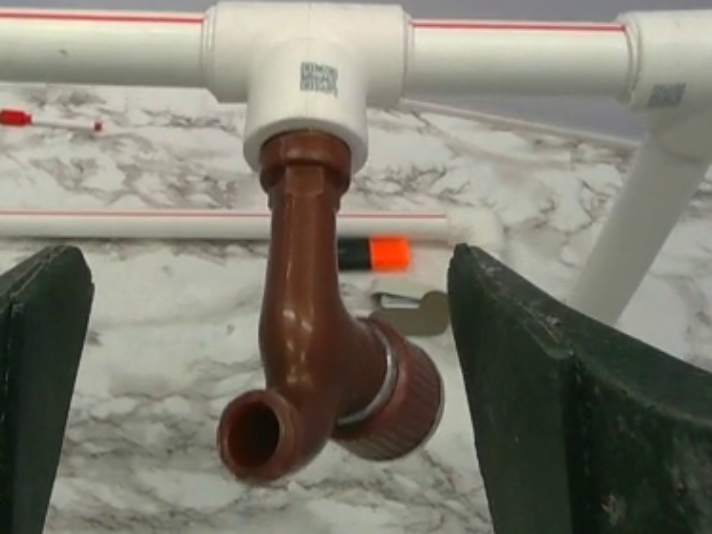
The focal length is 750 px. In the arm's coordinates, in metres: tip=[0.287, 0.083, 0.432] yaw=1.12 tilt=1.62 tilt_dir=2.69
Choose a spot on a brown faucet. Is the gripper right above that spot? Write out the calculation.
Brown faucet: pixel (350, 384)
Going straight down, the gripper lands at: (272, 363)
Gap right in the image ~ 0.019 m
Gap up in the image ~ -0.001 m
Image right, in the arm's axes = (cos(yaw), sin(yaw)) = (cos(1.12), sin(1.12)) = (0.436, 0.900)
Image up, in the arm's axes = (-sin(yaw), cos(yaw)) = (-0.900, 0.436)
Move = gap right * image right + gap up * image up = 0.019 * (0.436, 0.900) + (-0.001) * (-0.900, 0.436) = (0.009, 0.017) m
Target = tip + move = (0.287, 0.083) + (0.009, 0.017) = (0.296, 0.100) m
Length of the move = sqrt(0.009**2 + 0.017**2) = 0.019 m
Lined up (within 0.02 m)? 0.019 < 0.02, so yes
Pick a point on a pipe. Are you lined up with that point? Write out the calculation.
Pipe: pixel (460, 57)
Going straight down, the gripper lands at: (272, 363)
Gap right in the image ~ 0.059 m
Gap up in the image ~ 0.096 m
Image right, in the arm's axes = (cos(yaw), sin(yaw)) = (cos(1.12), sin(1.12)) = (0.436, 0.900)
Image up, in the arm's axes = (-sin(yaw), cos(yaw)) = (-0.900, 0.436)
Move = gap right * image right + gap up * image up = 0.059 * (0.436, 0.900) + 0.096 * (-0.900, 0.436) = (-0.061, 0.095) m
Target = tip + move = (0.287, 0.083) + (-0.061, 0.095) = (0.226, 0.178) m
Length of the move = sqrt((-0.061)**2 + 0.095**2) = 0.113 m
Lined up (within 0.02 m)? 0.113 >= 0.02, so no
